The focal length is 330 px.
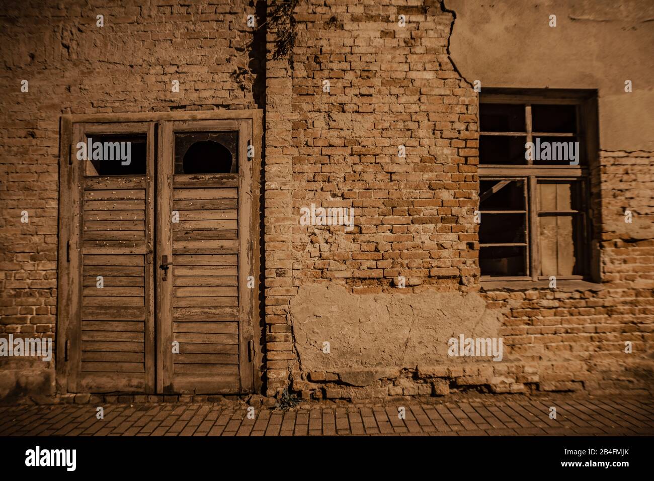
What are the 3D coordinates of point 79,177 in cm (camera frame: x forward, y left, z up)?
(358, 268, 69)

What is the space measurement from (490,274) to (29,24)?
5823mm

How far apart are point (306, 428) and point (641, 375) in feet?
11.6

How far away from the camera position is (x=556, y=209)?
3.79 m

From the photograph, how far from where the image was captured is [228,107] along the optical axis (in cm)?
361

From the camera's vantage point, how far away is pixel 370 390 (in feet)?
11.0

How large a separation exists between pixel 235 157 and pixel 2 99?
8.68ft

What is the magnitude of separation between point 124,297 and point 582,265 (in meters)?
5.10

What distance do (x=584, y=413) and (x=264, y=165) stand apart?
13.1 ft

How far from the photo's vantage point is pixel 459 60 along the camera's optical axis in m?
3.49

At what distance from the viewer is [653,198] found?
3.57m

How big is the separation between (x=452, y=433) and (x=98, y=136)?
4644mm

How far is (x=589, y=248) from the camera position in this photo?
372 cm

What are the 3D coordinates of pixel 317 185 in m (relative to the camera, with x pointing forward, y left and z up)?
(3.44, 0.10, 0.58)

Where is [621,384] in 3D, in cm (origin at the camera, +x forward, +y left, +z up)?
(347, -310, -151)

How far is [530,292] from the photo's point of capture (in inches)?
139

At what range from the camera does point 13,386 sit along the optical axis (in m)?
3.43
